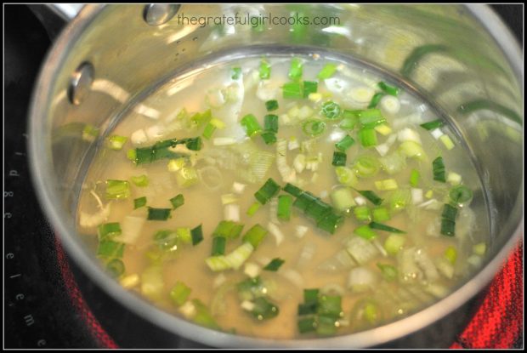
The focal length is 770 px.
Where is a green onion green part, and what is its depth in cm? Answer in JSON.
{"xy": [385, 228], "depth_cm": 29.5}
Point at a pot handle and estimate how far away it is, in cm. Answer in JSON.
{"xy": [55, 15], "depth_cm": 28.5}
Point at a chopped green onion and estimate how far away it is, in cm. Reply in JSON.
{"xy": [162, 150], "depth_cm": 31.7}
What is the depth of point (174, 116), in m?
0.334
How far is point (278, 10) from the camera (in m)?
0.339
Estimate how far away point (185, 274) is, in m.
0.286
